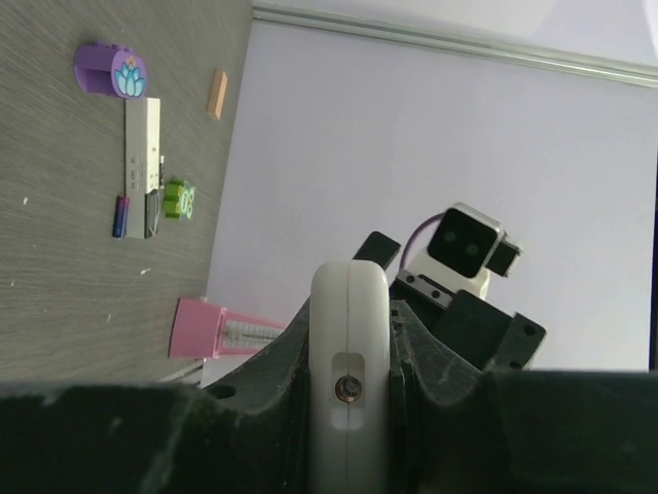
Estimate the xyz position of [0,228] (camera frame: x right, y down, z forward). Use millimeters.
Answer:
(-229, -13, 329)

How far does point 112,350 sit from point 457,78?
829 mm

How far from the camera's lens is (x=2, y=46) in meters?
0.310

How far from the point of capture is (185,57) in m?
0.609

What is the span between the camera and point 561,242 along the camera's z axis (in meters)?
0.901

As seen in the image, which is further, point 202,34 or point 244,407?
point 202,34

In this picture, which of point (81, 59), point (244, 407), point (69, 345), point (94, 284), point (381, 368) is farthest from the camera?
point (94, 284)

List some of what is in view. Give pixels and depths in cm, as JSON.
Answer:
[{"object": "wider white remote", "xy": [350, 340], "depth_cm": 8.9}, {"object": "long narrow white remote control", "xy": [142, 145], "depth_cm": 48.2}, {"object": "blue-purple battery", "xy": [122, 215], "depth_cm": 48.7}, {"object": "purple toy", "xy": [112, 72], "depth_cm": 38.4}]

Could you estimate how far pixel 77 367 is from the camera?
0.451 meters

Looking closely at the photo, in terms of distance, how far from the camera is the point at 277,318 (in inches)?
34.73

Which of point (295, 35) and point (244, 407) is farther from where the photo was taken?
point (295, 35)

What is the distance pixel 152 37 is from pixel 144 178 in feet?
0.533

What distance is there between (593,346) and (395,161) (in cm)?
56.7

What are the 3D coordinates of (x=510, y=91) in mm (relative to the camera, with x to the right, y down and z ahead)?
(399, -342, 939)

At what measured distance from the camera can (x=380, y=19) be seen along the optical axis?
926 mm

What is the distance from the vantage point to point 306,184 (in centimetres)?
91.4

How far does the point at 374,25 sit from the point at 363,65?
86 millimetres

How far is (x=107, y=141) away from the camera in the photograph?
0.450 m
